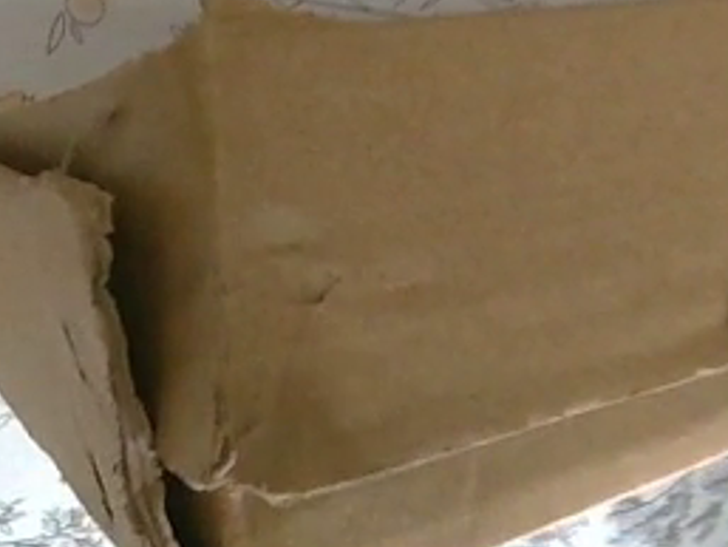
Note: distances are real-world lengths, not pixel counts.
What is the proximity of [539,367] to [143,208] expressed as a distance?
47 millimetres

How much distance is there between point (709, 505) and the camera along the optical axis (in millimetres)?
389

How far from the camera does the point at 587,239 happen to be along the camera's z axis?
0.132 meters

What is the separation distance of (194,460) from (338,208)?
30mm

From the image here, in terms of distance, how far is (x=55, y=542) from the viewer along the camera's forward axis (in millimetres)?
277

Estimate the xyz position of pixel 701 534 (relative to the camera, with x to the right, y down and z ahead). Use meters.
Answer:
(0.116, 0.090, 0.389)

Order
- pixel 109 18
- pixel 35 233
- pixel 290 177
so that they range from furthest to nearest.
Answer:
pixel 109 18
pixel 35 233
pixel 290 177

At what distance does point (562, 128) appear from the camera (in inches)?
5.27

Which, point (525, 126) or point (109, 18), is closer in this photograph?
point (525, 126)

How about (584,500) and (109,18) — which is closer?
(584,500)

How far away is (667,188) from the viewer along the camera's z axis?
140 mm

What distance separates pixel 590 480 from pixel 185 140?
0.067m

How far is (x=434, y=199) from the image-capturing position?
12.3 centimetres

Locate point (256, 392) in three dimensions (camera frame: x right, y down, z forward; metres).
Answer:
(-0.010, 0.011, 0.107)

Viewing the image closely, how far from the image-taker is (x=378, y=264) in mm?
117

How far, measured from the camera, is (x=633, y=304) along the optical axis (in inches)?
5.27

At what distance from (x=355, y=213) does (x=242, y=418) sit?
0.025 meters

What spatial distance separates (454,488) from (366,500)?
0.012 meters

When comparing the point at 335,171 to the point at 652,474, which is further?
the point at 652,474

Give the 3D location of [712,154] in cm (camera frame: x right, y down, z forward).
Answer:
(4.5, -1.6, 14.5)

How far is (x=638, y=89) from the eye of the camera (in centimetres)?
14.1

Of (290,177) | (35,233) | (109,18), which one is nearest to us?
(290,177)
